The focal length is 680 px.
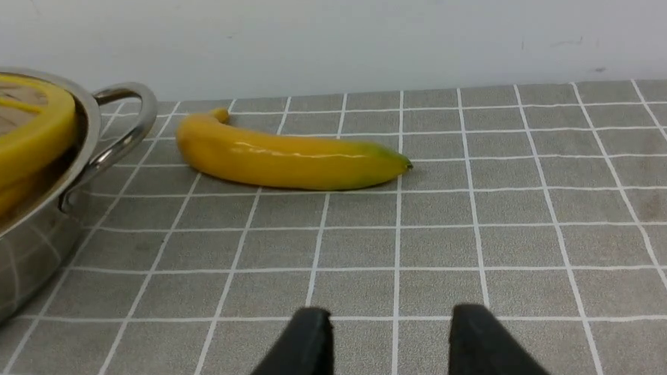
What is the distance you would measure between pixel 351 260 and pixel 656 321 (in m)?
0.163

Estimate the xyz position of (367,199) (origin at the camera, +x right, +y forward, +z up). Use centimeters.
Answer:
(2.2, 44.9, -0.8)

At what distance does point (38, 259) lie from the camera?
362 millimetres

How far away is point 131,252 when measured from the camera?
418mm

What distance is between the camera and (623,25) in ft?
1.769

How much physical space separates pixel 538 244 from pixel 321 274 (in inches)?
5.01

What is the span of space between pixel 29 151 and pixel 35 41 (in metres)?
0.268

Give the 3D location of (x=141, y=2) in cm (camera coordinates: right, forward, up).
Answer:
(-15.6, 56.3, 15.1)

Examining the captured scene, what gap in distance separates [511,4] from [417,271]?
26.7cm

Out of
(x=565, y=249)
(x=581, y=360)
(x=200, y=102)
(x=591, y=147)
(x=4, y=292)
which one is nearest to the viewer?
(x=581, y=360)

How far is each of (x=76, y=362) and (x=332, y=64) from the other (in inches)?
13.06

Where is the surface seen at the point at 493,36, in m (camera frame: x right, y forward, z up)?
(0.132, 0.555, 0.125)

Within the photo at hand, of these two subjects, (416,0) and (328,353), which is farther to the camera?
(416,0)

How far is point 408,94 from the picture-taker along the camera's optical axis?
58.6cm

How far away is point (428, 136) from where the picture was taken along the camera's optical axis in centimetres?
51.8

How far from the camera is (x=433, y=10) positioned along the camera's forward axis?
1.792 feet

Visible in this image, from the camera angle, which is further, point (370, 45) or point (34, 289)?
point (370, 45)

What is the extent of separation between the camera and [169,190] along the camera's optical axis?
0.479 meters

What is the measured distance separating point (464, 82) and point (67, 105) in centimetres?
32.1

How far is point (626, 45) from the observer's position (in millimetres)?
549

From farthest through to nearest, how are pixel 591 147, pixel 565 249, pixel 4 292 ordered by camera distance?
pixel 591 147
pixel 565 249
pixel 4 292

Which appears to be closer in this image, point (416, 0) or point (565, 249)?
point (565, 249)

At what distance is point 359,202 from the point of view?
0.448 metres
